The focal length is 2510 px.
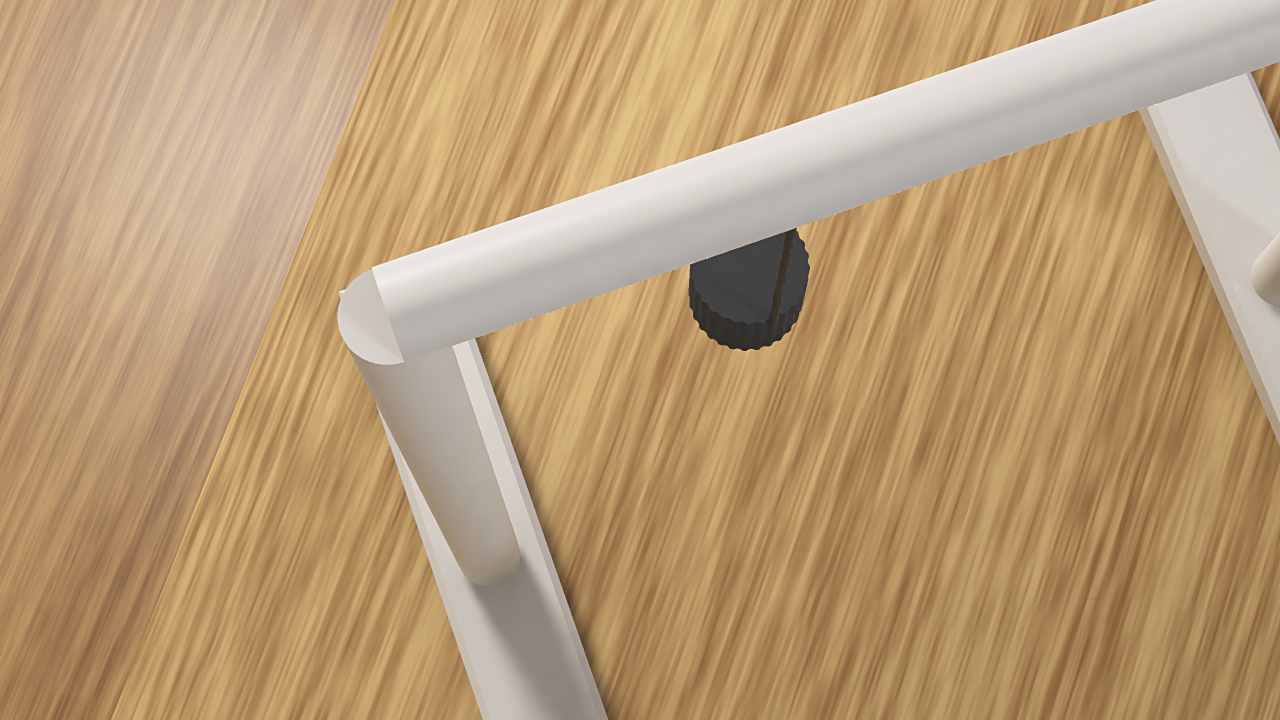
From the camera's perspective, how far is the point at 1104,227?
2.215 feet

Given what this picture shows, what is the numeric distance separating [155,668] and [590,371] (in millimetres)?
137

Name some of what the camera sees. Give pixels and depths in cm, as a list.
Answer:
- cap (747, 293): 49.9 cm

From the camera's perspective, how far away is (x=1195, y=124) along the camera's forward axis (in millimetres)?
669

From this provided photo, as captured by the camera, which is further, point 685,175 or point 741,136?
point 741,136

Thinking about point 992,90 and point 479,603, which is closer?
point 992,90

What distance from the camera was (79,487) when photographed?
5.089 ft

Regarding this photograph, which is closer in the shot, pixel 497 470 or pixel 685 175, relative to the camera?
pixel 685 175

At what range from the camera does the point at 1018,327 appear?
0.669 metres

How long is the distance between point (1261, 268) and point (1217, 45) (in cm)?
25.9

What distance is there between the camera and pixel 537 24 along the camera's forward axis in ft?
2.261

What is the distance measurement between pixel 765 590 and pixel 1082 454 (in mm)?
91

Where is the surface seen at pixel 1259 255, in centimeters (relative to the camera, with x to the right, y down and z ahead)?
(16.3, -2.7, 65.8)

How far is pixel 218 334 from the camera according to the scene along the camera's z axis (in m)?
1.573

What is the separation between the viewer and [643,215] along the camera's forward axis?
0.393 m

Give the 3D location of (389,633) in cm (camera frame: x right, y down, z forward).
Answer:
(-6.5, 7.1, 65.1)

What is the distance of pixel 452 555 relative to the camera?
644mm

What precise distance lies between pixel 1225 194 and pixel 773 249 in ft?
0.688
